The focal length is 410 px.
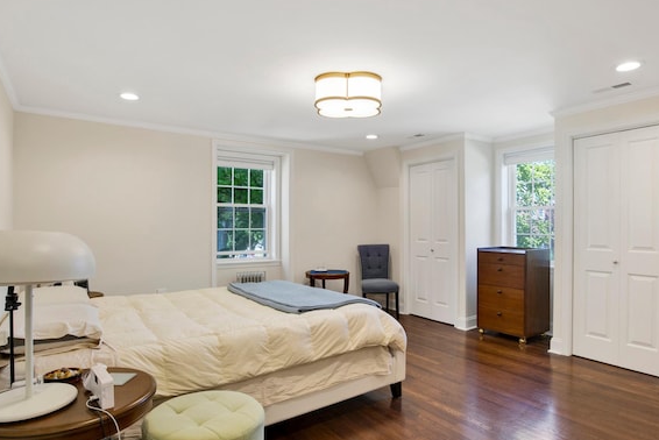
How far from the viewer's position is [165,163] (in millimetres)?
4507

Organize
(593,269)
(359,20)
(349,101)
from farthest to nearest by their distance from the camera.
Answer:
1. (593,269)
2. (349,101)
3. (359,20)

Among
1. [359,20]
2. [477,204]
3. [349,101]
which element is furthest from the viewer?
[477,204]

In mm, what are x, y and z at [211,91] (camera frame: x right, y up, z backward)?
(-962, 1046, -3335)

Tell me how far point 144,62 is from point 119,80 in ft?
1.65

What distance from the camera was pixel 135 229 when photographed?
14.1ft

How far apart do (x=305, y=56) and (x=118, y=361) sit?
6.67ft

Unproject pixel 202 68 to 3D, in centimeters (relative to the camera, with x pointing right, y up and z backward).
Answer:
(-88, 105, -283)

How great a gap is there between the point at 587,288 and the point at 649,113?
159cm

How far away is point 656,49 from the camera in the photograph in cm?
253

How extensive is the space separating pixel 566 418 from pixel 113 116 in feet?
15.2

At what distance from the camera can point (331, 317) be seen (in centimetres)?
262

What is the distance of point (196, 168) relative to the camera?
4.69 meters

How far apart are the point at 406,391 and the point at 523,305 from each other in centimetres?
189

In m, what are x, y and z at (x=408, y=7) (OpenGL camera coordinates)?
(0.39, 1.05, -2.03)

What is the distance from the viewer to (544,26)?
7.29 feet

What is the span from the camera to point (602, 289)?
370cm

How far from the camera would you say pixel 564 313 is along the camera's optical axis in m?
3.92

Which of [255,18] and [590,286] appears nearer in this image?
[255,18]

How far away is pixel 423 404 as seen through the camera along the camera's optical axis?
112 inches

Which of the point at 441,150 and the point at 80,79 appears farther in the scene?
the point at 441,150

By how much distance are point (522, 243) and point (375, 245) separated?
1.96 m

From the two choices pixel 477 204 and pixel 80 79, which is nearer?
pixel 80 79
